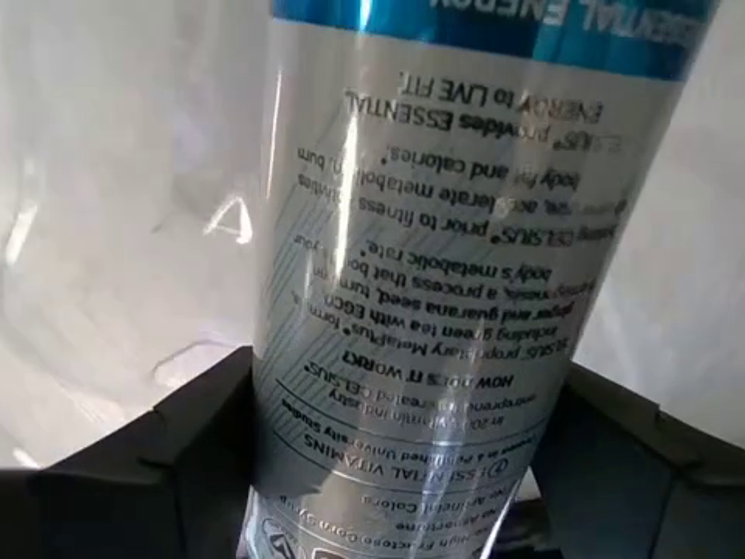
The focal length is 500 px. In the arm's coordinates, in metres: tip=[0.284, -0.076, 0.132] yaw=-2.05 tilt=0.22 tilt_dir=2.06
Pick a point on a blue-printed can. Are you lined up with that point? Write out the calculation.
Blue-printed can: at (469, 114)
Spot straight below the gripper: (397, 372)
Error right in the picture ≈ 0.007 m
Error up in the picture ≈ 0.061 m
Picture right, in the arm's axes = (cos(yaw), sin(yaw)) = (cos(-2.05), sin(-2.05)) = (-0.461, -0.887)
Picture up, in the arm's axes = (-sin(yaw), cos(yaw)) = (0.887, -0.461)
Move = error right × picture right + error up × picture up = 0.007 × (-0.461, -0.887) + 0.061 × (0.887, -0.461) = (0.051, -0.034) m
New position = tip + move = (0.284, -0.076) + (0.051, -0.034) = (0.335, -0.110) m
Length of the move = √(0.051² + (-0.034)²) = 0.061 m
Lined up (within 0.02 m)? 0.061 ≥ 0.02, so no
